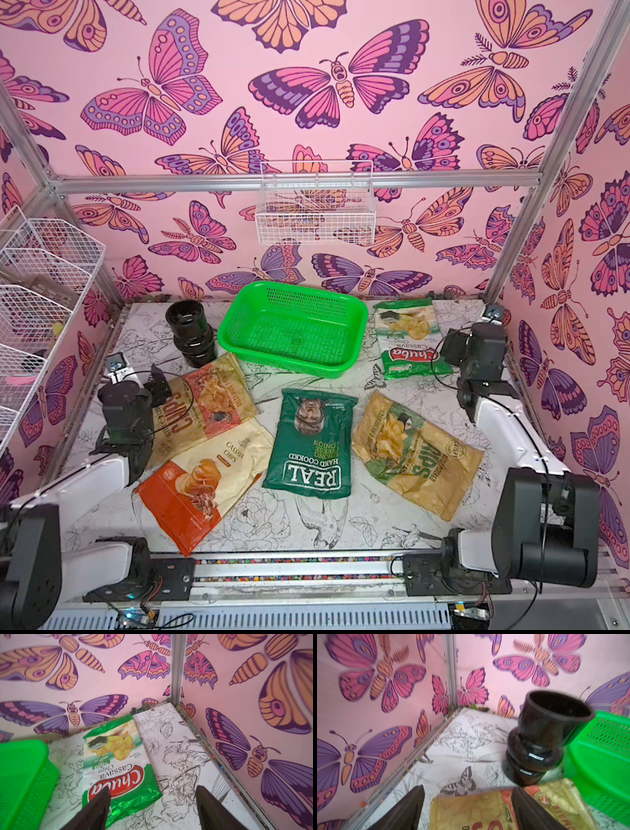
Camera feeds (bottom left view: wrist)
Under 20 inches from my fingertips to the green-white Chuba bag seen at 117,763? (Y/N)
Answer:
Y
